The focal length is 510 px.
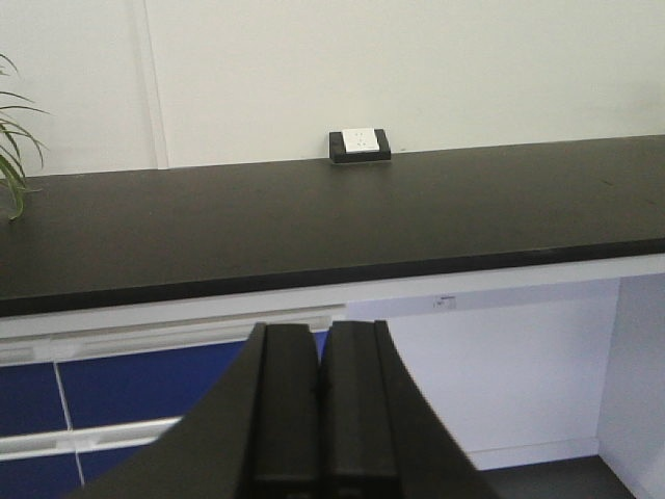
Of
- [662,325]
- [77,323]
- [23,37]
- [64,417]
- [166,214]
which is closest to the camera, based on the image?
[77,323]

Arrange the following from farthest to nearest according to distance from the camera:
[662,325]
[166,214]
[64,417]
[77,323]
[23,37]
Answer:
1. [23,37]
2. [662,325]
3. [166,214]
4. [64,417]
5. [77,323]

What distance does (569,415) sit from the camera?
49.67 inches

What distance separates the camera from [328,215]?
2.811 feet

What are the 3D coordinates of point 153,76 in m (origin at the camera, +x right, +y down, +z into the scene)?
(-0.397, -0.356, 1.222)

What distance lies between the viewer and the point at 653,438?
1.091 meters

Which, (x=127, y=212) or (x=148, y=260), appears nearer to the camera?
(x=148, y=260)

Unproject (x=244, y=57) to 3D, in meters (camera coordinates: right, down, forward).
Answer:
(-0.182, -0.406, 1.237)

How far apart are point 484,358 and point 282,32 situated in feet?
2.938

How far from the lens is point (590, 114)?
4.605ft

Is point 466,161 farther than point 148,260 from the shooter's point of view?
Yes

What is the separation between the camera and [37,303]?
24.43 inches

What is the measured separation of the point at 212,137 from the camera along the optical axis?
1.285 meters

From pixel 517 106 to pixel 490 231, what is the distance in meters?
0.748

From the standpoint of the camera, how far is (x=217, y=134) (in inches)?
50.56

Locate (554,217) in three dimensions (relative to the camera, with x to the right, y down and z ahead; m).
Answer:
(0.362, -0.013, 0.797)

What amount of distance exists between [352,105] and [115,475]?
1289 millimetres

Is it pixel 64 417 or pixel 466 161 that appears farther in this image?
pixel 466 161

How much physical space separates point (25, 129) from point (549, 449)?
1491 millimetres

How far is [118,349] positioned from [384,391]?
0.662 meters

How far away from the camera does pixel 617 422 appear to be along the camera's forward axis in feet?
3.961

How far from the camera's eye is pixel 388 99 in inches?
51.75

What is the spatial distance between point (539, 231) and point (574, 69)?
81.7cm
